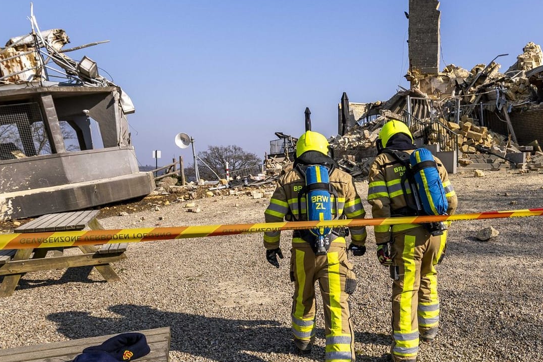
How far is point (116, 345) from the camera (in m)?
2.20
